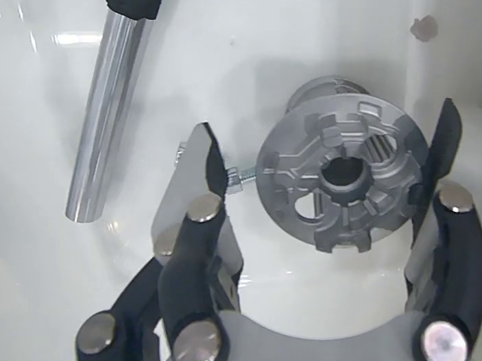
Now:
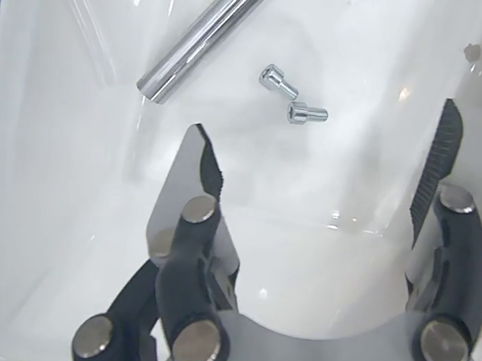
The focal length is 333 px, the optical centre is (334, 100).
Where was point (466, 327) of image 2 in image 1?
on the gripper
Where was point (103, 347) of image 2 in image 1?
on the gripper
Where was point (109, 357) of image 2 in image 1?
on the gripper
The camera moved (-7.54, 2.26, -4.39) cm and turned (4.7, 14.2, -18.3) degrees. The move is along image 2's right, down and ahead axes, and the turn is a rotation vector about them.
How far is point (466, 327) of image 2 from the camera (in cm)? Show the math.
Same point in image 1: it moves with the camera, so can't triangulate
Depth by eye: about 5.9 cm
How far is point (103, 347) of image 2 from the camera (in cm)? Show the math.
Same point in image 1: it moves with the camera, so can't triangulate
Depth by eye: about 6.5 cm
